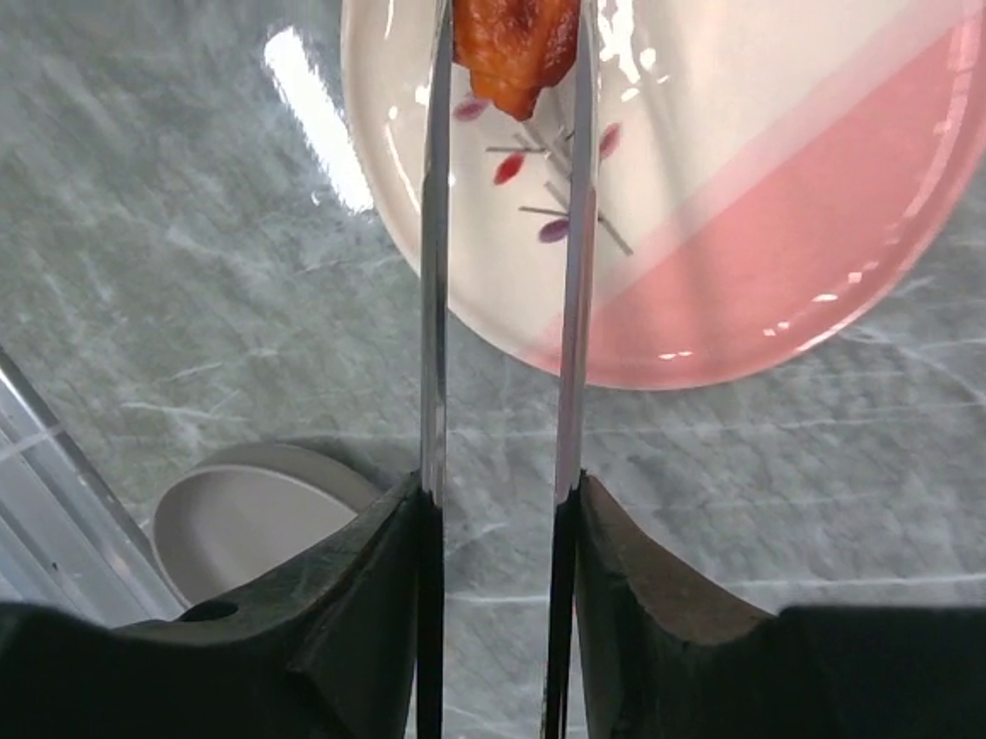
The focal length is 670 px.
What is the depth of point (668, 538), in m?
0.284
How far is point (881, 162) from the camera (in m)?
0.222
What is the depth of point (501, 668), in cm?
31.2
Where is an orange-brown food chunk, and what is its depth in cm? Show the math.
Position in the image: (515, 48)
Edge pixels: (455, 61), (573, 61)
Apparent span = 573 - 455 = 118 px
Real span ≈ 3.2 cm
Distance from the camera = focal length * real span / apparent span = 670 * 3.2 / 118 = 18.2 cm
